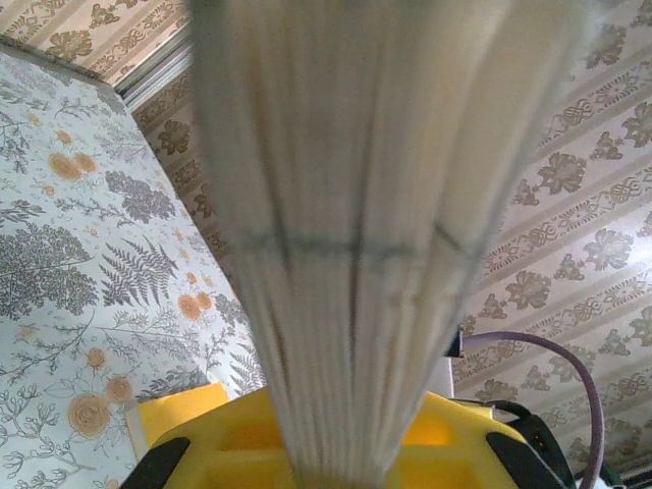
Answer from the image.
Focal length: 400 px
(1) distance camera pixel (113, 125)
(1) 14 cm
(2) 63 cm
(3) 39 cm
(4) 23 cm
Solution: 2
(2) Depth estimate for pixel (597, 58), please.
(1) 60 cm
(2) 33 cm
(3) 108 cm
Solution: 1
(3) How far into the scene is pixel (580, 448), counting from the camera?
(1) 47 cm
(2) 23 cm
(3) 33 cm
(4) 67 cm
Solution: 4
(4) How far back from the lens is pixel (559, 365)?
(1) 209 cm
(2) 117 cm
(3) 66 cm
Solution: 3
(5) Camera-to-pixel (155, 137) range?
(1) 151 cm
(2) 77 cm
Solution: 2
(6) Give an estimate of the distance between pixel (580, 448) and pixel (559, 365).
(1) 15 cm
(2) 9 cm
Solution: 1
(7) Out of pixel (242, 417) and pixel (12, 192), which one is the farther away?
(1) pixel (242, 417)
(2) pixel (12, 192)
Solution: 2
